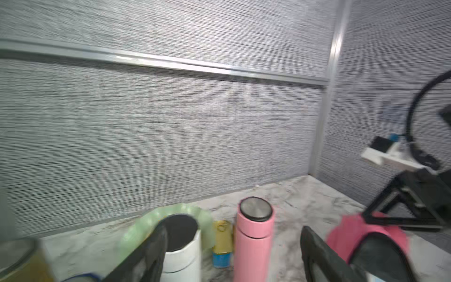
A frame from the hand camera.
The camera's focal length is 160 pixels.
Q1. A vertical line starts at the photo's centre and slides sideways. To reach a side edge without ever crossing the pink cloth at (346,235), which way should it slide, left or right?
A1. Left.

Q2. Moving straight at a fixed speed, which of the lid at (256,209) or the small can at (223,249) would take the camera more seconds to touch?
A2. The small can.

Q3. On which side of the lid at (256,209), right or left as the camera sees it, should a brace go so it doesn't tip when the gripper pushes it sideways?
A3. Right.

